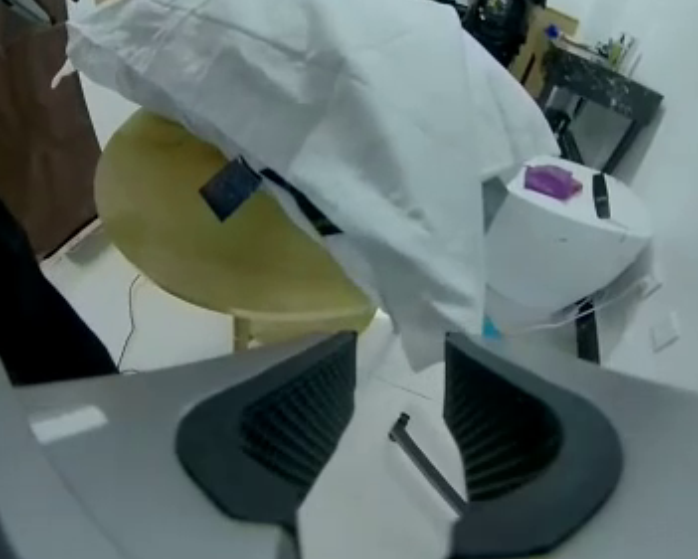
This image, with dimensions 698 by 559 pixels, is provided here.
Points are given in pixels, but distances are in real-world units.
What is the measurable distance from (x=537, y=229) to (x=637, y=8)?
5.260ft

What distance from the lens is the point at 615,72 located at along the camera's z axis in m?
0.652

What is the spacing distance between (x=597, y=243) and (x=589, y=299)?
0.380 m

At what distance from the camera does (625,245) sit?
0.668m

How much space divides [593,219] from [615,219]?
7.3cm

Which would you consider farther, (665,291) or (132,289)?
(132,289)

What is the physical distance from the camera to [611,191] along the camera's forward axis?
730 millimetres

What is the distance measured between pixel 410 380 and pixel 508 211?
0.603m

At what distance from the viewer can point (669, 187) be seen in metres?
0.617

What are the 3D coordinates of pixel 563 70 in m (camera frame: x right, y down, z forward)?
(0.798, -0.738, 0.750)

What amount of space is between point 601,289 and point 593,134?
0.931m

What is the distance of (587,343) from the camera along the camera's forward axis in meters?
0.930

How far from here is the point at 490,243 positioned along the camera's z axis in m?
0.975

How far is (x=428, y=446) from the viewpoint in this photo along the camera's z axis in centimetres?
82.3

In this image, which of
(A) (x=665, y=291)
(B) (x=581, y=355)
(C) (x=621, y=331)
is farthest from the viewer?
(B) (x=581, y=355)

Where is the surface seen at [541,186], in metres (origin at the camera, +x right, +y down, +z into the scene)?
(0.589, -0.259, 0.768)

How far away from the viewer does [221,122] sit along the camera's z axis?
0.211 m

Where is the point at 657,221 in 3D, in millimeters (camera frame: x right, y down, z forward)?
(990, -112, 668)

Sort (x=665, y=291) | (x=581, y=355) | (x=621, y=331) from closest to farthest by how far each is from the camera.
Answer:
(x=665, y=291) < (x=621, y=331) < (x=581, y=355)

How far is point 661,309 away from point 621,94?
81.3 cm

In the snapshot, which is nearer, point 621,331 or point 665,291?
point 665,291

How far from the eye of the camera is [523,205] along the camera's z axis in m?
0.775
